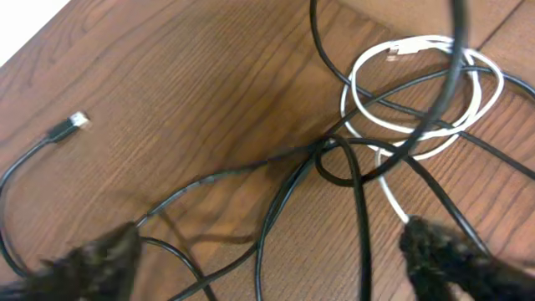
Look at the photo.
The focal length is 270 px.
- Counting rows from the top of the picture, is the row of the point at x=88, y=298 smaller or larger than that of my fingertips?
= larger
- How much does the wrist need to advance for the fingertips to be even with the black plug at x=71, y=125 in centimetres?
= 19
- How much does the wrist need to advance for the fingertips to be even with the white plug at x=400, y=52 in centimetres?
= 18
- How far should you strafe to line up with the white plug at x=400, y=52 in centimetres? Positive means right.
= +12
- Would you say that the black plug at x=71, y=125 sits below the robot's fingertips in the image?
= no
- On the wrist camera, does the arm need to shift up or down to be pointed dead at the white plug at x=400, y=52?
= up
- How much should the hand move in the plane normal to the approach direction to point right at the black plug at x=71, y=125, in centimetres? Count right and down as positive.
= (-20, +2)
